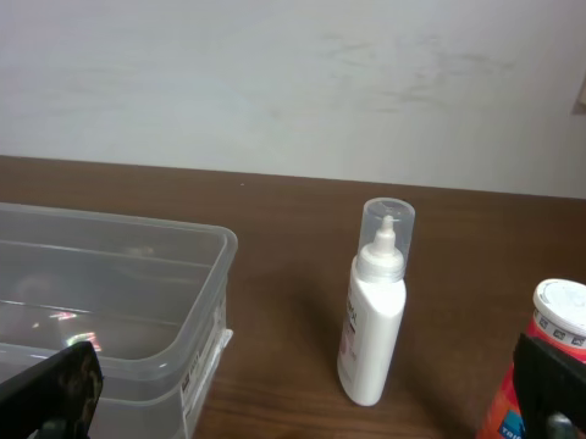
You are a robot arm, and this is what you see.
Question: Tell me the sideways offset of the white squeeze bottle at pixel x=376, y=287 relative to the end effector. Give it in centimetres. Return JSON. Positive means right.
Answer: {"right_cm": 5.1}

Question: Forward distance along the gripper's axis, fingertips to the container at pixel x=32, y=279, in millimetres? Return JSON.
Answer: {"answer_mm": 204}

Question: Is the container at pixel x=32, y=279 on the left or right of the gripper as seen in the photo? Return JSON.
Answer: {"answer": "left"}

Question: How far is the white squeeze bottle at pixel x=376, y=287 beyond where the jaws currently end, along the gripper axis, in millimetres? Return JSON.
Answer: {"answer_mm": 127}

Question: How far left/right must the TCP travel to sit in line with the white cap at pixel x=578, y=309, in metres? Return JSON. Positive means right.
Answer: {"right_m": 0.125}

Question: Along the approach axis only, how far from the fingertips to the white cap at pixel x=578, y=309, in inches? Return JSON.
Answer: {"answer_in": 2.7}

